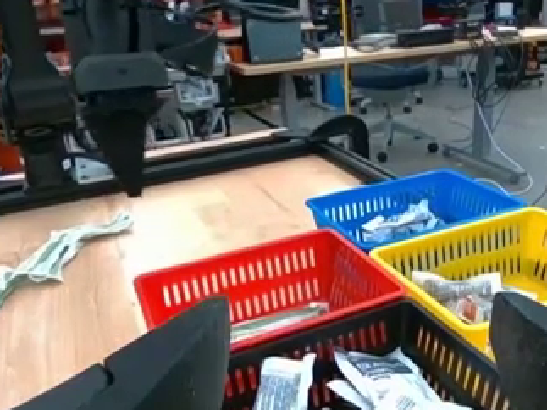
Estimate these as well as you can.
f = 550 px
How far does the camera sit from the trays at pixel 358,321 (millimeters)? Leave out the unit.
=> 313
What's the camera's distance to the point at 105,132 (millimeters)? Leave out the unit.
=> 392
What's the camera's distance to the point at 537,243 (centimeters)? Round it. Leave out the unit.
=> 41
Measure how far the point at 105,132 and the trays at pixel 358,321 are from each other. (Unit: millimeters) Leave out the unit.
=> 217
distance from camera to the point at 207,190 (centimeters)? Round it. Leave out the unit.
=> 71
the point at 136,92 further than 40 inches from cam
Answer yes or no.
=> no
